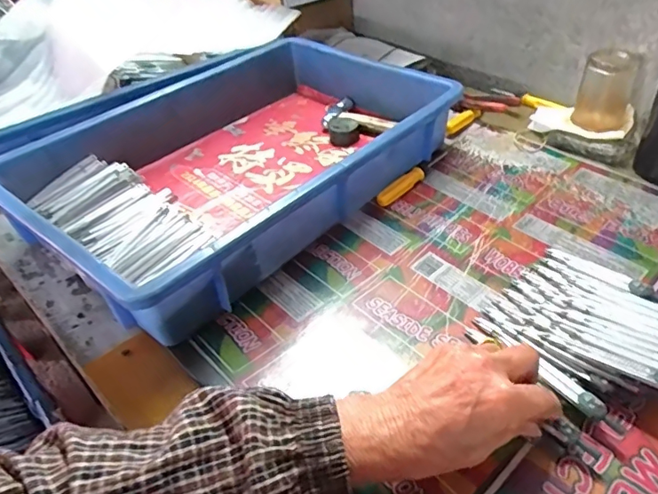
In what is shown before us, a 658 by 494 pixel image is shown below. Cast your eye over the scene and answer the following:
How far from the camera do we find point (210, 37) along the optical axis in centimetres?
101.6

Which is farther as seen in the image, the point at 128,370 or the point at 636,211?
the point at 636,211

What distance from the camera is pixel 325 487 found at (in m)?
0.280

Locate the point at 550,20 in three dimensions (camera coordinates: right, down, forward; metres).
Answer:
(0.279, -0.284, 0.633)

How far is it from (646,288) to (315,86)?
0.500m

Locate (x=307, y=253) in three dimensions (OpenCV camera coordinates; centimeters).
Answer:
(-2.0, 0.6, 50.1)

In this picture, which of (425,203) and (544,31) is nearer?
(425,203)

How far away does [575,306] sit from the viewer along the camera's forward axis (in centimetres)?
39.8

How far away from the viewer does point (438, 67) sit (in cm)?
77.5

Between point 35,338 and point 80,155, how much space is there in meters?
0.953

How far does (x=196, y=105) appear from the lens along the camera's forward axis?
26.11 inches

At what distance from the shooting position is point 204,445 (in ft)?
0.921

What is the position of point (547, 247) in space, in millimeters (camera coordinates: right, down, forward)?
(209, 0, 483)

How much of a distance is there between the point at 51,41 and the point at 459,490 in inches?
30.25

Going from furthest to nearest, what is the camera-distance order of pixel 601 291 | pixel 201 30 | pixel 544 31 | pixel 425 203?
pixel 201 30 → pixel 544 31 → pixel 425 203 → pixel 601 291

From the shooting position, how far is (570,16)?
61.0cm

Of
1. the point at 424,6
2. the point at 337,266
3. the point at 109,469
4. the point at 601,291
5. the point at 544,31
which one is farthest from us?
the point at 424,6

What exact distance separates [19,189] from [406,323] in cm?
41.4

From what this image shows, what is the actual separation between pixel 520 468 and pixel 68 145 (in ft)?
1.726

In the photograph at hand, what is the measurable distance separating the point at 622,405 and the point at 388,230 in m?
0.261

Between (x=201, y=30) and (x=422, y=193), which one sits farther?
(x=201, y=30)

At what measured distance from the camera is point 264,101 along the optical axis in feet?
2.377

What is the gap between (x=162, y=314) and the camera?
1.282 feet
